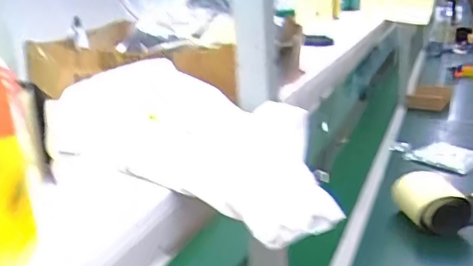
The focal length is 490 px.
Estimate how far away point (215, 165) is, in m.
0.50
